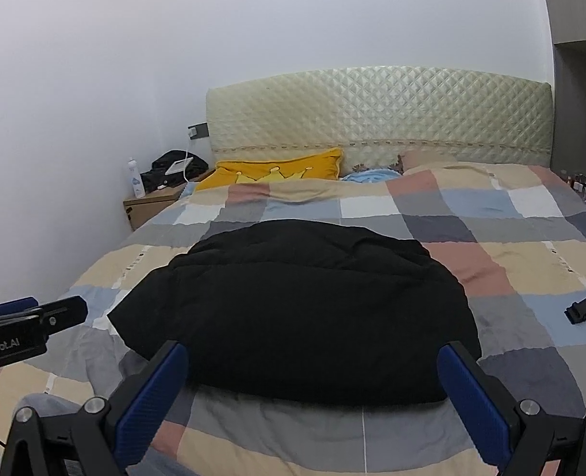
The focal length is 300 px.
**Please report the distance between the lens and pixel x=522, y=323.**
The distance from the camera to pixel x=522, y=323 is 0.399 m.

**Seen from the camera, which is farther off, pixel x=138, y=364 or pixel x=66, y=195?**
Checking pixel x=138, y=364 against pixel x=66, y=195, the farther from the camera turns out to be pixel x=66, y=195.

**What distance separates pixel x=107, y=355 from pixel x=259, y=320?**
The distance from pixel x=107, y=355 to pixel x=259, y=320 is 0.374 m.

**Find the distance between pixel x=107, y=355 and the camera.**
Measured from the camera, pixel x=107, y=355 is 0.470 m away.

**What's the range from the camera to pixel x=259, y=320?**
The depth of pixel x=259, y=320 is 0.349 m.

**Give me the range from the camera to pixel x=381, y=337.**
In camera coordinates, pixel x=381, y=337 has a depth of 0.324 m.

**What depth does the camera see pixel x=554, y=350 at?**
Pixel x=554, y=350 is at a depth of 0.322 m.

